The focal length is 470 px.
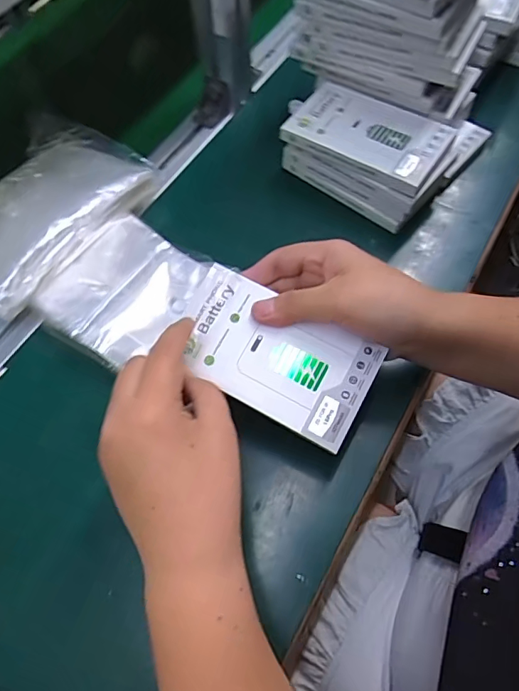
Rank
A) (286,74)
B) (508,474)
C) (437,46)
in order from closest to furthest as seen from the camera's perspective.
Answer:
(508,474), (437,46), (286,74)

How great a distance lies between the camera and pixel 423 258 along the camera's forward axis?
40.8 centimetres

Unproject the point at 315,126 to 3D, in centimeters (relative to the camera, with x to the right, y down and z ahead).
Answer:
(4.9, -19.4, 41.4)

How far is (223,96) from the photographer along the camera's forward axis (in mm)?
493

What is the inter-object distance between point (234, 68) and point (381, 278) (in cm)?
32.0

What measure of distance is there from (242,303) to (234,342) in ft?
0.093

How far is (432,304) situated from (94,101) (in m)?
0.782

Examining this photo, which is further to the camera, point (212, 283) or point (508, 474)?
point (212, 283)

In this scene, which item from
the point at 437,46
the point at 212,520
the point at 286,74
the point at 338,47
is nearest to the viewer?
the point at 212,520

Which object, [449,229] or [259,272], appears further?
[449,229]

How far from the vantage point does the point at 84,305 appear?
36.2cm

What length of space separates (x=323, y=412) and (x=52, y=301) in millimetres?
232

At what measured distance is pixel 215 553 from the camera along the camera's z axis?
0.736ft

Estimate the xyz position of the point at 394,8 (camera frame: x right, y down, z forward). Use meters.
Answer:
(0.102, -0.255, 0.355)

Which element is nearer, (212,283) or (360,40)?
(212,283)

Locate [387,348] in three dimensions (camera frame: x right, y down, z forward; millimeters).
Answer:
(84, 2, 305)

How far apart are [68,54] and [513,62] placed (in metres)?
0.644

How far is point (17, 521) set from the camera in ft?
1.420

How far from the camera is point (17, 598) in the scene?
0.409 m

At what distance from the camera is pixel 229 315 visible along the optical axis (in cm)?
31.6

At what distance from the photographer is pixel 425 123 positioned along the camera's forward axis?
410mm

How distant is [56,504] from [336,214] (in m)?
0.391

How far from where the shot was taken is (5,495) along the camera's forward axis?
1.423 feet
